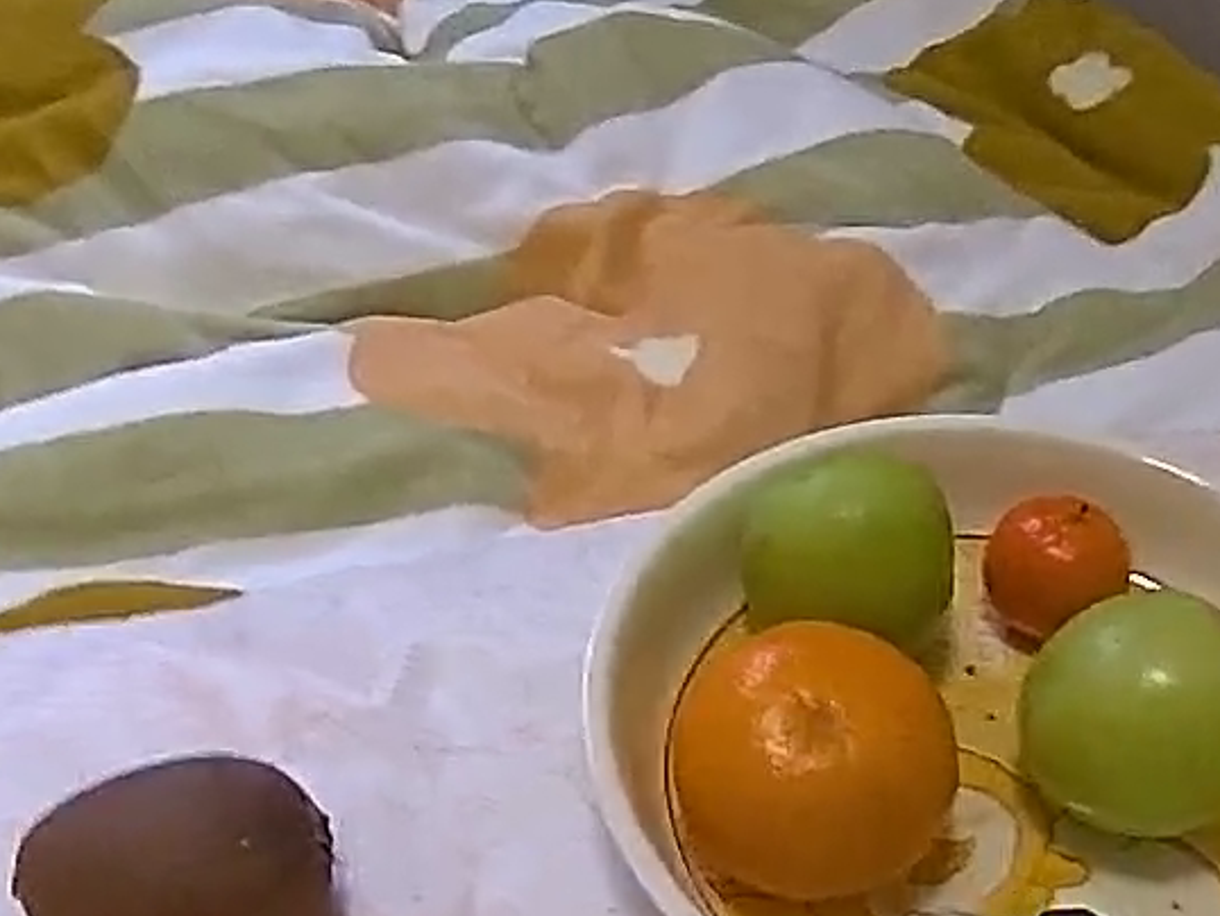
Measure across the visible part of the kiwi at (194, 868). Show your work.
Physical span ~ 6.6 cm
Edge pixels: (14, 876), (331, 863)
Span in the image = sqrt((331 - 14)**2 + (876 - 863)**2) = 317 px
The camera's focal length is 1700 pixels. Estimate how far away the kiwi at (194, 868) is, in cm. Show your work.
Distance from the camera = focal length * physical span / span in the image = 1700 * 6.6 / 317 = 35.4 cm
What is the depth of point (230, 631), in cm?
43.1
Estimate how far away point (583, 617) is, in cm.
42.8
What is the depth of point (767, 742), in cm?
33.3
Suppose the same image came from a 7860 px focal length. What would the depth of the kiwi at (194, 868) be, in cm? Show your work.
Distance from the camera = focal length * physical span / span in the image = 7860 * 6.6 / 317 = 163.6 cm
